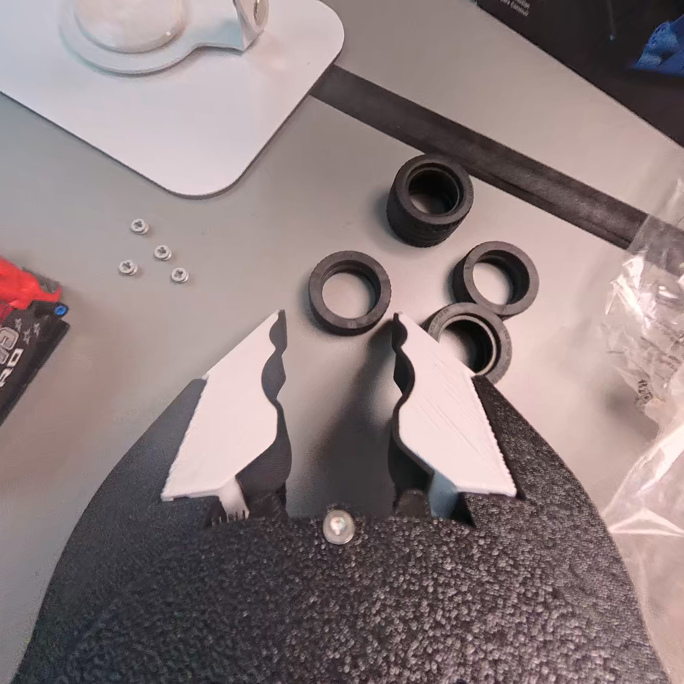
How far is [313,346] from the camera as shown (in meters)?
0.152

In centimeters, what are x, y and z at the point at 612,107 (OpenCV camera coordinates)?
(18.5, -16.1, 19.6)

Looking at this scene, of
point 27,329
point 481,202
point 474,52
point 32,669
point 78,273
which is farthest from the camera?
point 474,52

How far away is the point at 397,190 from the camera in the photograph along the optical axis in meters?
0.149

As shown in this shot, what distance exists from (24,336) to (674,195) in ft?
1.149

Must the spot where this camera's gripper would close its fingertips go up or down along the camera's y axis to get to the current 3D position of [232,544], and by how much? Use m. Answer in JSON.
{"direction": "down", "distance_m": 0.049}

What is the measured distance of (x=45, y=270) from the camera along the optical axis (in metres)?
0.151

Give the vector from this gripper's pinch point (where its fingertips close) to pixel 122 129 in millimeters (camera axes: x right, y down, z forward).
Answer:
(-127, -108, 13)

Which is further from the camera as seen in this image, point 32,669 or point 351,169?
point 351,169

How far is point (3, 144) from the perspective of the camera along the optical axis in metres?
0.163

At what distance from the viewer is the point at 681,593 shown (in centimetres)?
11.3

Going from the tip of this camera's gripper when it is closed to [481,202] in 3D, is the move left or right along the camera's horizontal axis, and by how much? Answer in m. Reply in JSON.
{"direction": "right", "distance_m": 0.085}

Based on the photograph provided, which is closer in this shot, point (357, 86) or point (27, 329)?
point (27, 329)

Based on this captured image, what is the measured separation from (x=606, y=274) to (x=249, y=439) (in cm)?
21.7

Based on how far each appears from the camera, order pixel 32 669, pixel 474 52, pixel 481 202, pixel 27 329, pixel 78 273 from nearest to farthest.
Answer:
pixel 32 669 → pixel 27 329 → pixel 78 273 → pixel 481 202 → pixel 474 52

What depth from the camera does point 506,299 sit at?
16.4 centimetres

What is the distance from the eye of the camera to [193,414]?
7.9cm

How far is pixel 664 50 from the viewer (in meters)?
0.167

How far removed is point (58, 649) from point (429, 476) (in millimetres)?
67

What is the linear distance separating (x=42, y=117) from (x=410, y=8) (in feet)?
0.816

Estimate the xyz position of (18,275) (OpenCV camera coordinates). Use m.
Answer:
(-0.134, -0.028, 0.119)

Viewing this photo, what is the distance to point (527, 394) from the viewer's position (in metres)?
0.154

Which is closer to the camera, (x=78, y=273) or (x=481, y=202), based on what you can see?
(x=78, y=273)

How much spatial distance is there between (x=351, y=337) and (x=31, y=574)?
0.175 m

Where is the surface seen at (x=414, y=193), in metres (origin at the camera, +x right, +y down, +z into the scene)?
(0.043, -0.089, 0.172)

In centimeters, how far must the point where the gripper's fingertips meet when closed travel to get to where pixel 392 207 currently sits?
6.6

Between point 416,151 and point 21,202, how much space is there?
22.7 centimetres
